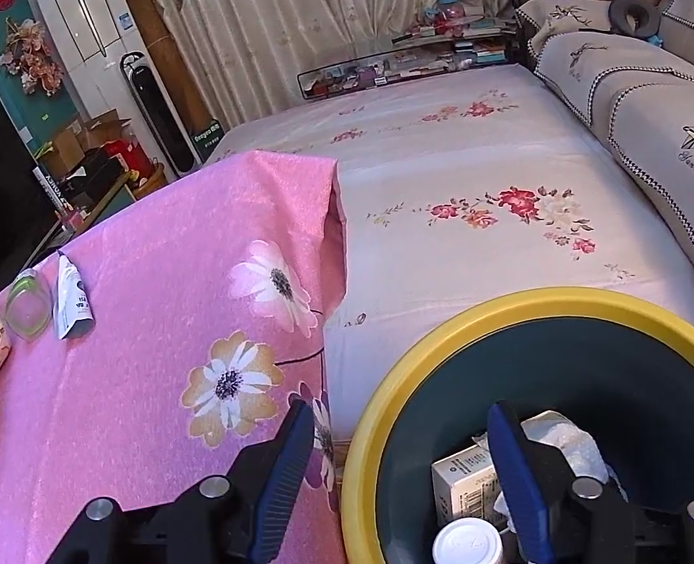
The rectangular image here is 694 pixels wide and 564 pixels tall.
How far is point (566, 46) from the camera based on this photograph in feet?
3.934

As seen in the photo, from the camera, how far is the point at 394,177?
4.242 ft

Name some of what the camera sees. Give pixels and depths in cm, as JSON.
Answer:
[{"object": "bed", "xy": [469, 176], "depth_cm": 117.7}, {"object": "white bottle", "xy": [469, 551], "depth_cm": 20.7}, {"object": "small box", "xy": [463, 478], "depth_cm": 23.8}, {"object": "yellow-rimmed bin", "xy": [535, 308], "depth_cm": 22.4}]

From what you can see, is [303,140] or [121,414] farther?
[303,140]

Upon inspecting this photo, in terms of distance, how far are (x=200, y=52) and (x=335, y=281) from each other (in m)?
2.560

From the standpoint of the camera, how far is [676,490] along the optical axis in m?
0.169

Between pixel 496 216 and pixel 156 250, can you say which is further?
pixel 496 216

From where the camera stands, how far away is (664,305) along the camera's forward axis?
25.59 inches

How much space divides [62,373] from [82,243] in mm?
167

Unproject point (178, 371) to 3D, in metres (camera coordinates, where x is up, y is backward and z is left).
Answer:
(-0.050, -0.218, 0.100)

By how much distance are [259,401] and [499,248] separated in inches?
33.53

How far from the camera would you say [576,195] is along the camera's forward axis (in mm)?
973

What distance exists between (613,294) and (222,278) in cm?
24.8

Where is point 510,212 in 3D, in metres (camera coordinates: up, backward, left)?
(0.191, -1.003, -0.429)

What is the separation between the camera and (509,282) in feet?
2.751

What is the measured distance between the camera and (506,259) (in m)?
0.890

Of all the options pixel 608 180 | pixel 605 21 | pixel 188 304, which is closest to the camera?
pixel 188 304

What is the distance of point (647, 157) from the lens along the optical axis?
76.7 cm
